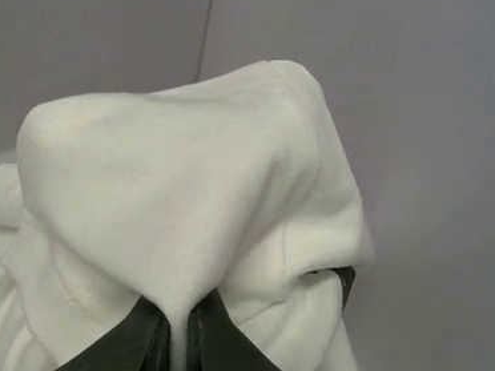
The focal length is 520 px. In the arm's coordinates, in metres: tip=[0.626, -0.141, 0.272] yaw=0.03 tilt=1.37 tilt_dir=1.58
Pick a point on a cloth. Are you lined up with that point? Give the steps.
Cloth: pixel (176, 194)
Spot straight below the gripper: (185, 287)
Gap right in the image ≈ -0.006 m
Gap up in the image ≈ 0.012 m
Image right, in the arm's axes = (cos(yaw), sin(yaw)) = (cos(0.03), sin(0.03)) = (1.000, 0.030)
Image up, in the arm's axes = (-sin(yaw), cos(yaw)) = (-0.030, 1.000)
Move = gap right × image right + gap up × image up = -0.006 × (1.000, 0.030) + 0.012 × (-0.030, 1.000) = (-0.006, 0.012) m
Target = tip + move = (0.626, -0.141) + (-0.006, 0.012) = (0.620, -0.129) m
Length of the move = √((-0.006)² + 0.012²) = 0.013 m
Lined up (within 0.02 m)? 0.013 < 0.02, so yes
